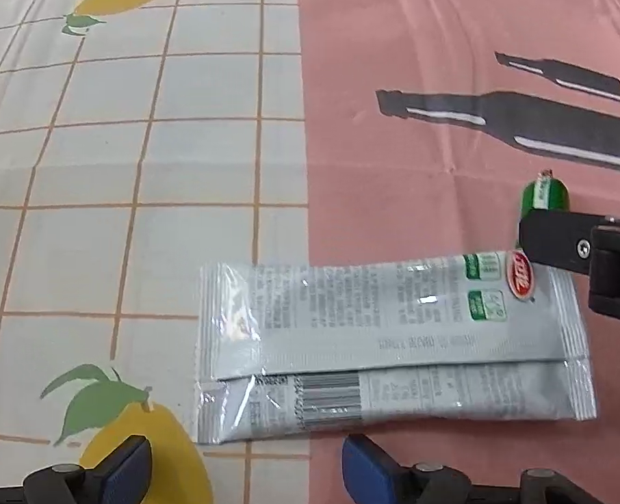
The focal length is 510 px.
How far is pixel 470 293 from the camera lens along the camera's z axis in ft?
0.54

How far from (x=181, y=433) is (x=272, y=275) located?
0.06 meters

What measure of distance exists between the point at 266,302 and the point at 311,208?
0.05 meters

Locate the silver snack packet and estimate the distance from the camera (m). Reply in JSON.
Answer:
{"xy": [391, 340], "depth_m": 0.159}

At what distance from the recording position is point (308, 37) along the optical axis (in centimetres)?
25.5

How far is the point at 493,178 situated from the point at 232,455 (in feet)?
0.53

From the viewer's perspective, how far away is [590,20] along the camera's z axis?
30.9 cm

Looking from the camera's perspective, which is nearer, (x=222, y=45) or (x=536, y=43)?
(x=222, y=45)

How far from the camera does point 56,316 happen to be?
17.0 centimetres

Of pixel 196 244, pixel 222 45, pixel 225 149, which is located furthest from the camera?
pixel 222 45

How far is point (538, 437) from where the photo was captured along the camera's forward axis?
164mm

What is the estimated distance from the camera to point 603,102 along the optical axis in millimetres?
262

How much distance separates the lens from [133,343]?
0.17 metres

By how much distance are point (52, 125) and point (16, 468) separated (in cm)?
15.6

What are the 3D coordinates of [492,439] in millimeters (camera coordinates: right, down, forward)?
(66, 63, 162)

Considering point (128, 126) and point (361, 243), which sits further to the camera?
point (128, 126)

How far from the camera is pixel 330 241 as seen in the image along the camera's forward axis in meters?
0.20

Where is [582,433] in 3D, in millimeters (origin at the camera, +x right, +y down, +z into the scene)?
(106, 64, 166)

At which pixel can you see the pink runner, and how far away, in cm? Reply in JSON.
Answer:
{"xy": [484, 73], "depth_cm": 25.6}
